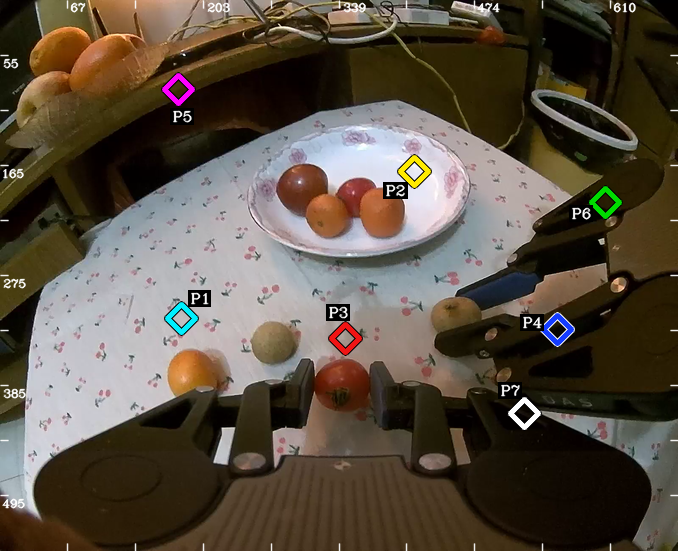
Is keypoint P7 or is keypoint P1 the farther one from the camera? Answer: Keypoint P1
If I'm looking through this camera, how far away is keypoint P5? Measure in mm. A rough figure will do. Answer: ~256mm
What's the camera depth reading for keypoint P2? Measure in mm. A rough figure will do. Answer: ~273mm
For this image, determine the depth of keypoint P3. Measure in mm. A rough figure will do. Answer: ~196mm
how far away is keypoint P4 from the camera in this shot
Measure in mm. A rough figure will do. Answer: ~93mm
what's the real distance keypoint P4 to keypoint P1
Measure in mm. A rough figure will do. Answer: ~233mm
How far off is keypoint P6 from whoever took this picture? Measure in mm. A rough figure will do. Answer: ~103mm
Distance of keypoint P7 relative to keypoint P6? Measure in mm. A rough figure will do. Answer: ~107mm
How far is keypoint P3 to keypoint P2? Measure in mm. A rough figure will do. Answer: ~174mm
